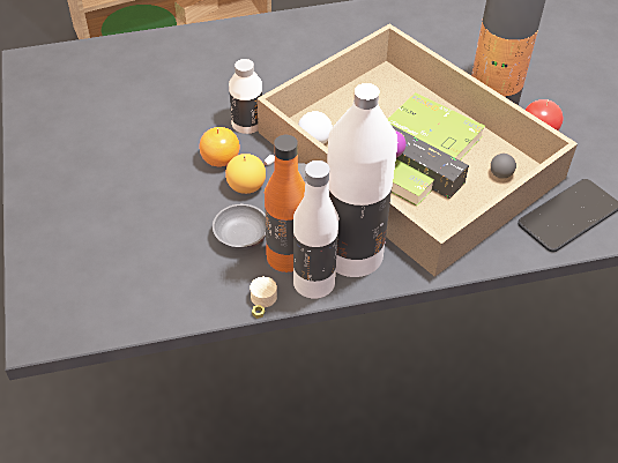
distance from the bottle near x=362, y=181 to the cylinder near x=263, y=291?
0.7 feet
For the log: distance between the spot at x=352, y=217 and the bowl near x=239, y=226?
0.7 feet
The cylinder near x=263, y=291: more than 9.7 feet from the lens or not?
Nope
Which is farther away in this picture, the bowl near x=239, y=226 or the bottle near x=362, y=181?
The bowl
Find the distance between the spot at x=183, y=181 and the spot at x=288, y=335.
2.2 feet
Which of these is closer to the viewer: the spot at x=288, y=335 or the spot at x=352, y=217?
The spot at x=352, y=217
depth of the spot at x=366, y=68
5.0 feet
